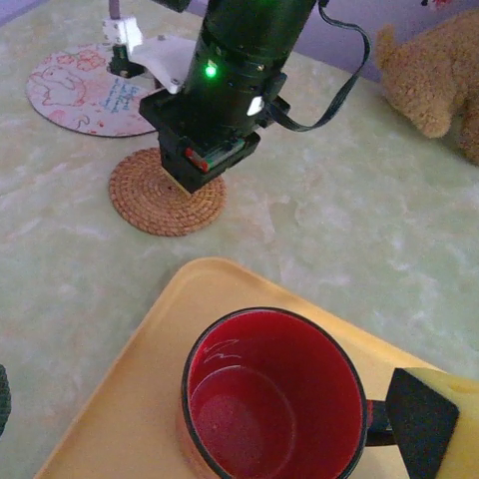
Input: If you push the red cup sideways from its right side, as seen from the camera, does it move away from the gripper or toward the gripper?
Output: toward the gripper
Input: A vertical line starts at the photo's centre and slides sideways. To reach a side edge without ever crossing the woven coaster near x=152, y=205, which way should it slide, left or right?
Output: right
